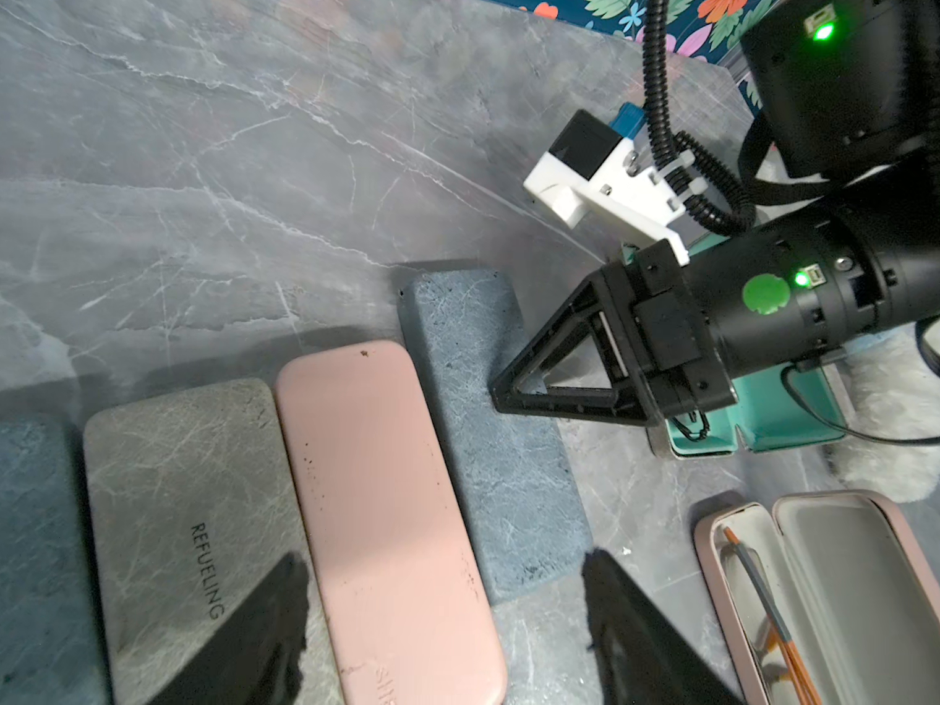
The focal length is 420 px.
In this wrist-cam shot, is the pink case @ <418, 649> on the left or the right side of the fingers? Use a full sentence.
For alignment with the pink case @ <418, 649>, the direction of travel is left.

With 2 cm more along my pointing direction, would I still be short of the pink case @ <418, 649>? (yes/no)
Yes.

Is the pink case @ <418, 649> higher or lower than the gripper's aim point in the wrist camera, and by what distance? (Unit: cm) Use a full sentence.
The TCP, moving up or down in the tool frame to center on the pink case @ <418, 649>, needs to go 9.8 cm down.

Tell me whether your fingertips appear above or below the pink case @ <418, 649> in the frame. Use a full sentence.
In the frame, the fingertips are above the pink case @ <418, 649>.

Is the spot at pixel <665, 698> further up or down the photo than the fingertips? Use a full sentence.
The spot at pixel <665, 698> is further down in the photo.

